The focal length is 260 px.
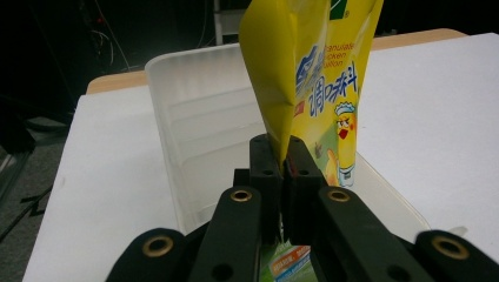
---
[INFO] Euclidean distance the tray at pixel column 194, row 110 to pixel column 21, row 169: 1.273 m.
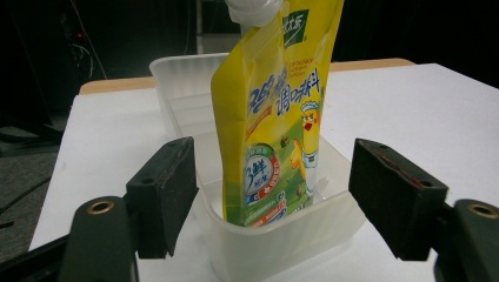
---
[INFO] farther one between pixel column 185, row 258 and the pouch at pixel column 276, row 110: Pixel column 185, row 258.
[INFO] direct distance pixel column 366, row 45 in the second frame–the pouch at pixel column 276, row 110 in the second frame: 1.520 m.
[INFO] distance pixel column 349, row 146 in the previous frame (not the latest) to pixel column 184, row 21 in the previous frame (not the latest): 1.631 m.
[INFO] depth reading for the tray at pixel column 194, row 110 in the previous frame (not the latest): 0.244 m.
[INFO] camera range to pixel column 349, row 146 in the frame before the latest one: 0.160 m.
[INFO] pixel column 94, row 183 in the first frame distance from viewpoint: 0.246 m.
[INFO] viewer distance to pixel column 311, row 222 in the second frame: 0.159 m.
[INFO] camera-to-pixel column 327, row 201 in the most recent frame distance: 0.152 m.
